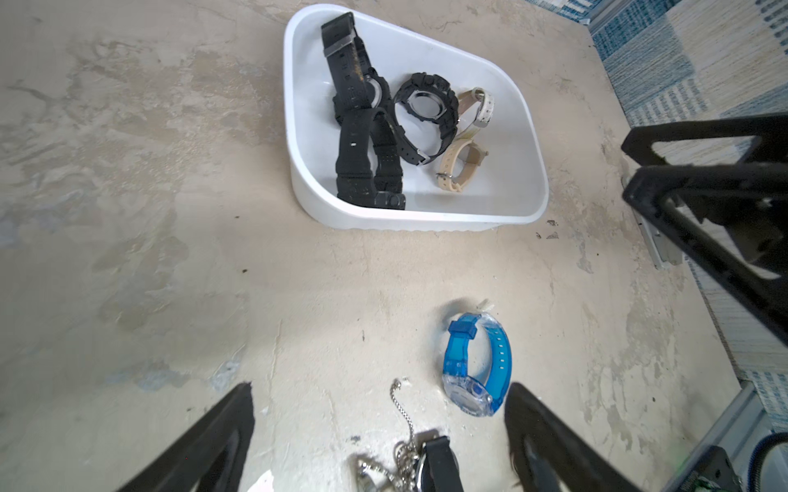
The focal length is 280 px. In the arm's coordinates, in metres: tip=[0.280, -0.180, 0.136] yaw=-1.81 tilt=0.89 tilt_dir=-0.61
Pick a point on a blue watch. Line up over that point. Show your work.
Blue watch: at (480, 398)
Where the gripper would land: (312, 368)
Gap right in the picture ≈ 0.121 m
Gap up in the picture ≈ -0.021 m
Picture right, in the arm's axes = (cos(yaw), sin(yaw)) = (cos(-1.81), sin(-1.81)) = (-0.237, -0.972)
Picture up, in the arm's axes = (-sin(yaw), cos(yaw)) = (0.972, -0.237)
Move = gap right × picture right + gap up × picture up = 0.121 × (-0.237, -0.972) + (-0.021) × (0.972, -0.237) = (-0.049, -0.113) m
Target = tip + move = (0.280, -0.180) + (-0.049, -0.113) = (0.231, -0.293) m
Distance to move = √((-0.049)² + (-0.113)²) = 0.123 m
Lined up to begin with (within 0.02 m)? 0.123 ≥ 0.02, so no
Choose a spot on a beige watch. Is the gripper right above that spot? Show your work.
Beige watch: at (452, 183)
Where the gripper would land: (312, 368)
Gap right in the picture ≈ 0.124 m
Gap up in the picture ≈ 0.159 m
Picture right, in the arm's axes = (cos(yaw), sin(yaw)) = (cos(-1.81), sin(-1.81)) = (-0.237, -0.972)
Picture up, in the arm's axes = (-sin(yaw), cos(yaw)) = (0.972, -0.237)
Move = gap right × picture right + gap up × picture up = 0.124 × (-0.237, -0.972) + 0.159 × (0.972, -0.237) = (0.125, -0.158) m
Target = tip + move = (0.280, -0.180) + (0.125, -0.158) = (0.405, -0.338) m
Distance to move = √(0.125² + (-0.158)²) = 0.201 m
Lined up (within 0.02 m)? 0.201 ≥ 0.02, so no
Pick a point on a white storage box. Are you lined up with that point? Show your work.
White storage box: at (505, 195)
Where the gripper would land: (312, 368)
Gap right in the picture ≈ 0.193 m
Gap up in the picture ≈ 0.159 m
Picture right, in the arm's axes = (cos(yaw), sin(yaw)) = (cos(-1.81), sin(-1.81)) = (-0.237, -0.972)
Picture up, in the arm's axes = (-sin(yaw), cos(yaw)) = (0.972, -0.237)
Move = gap right × picture right + gap up × picture up = 0.193 × (-0.237, -0.972) + 0.159 × (0.972, -0.237) = (0.109, -0.225) m
Target = tip + move = (0.280, -0.180) + (0.109, -0.225) = (0.389, -0.405) m
Distance to move = √(0.109² + (-0.225)²) = 0.250 m
Lined up (within 0.02 m)? 0.250 ≥ 0.02, so no
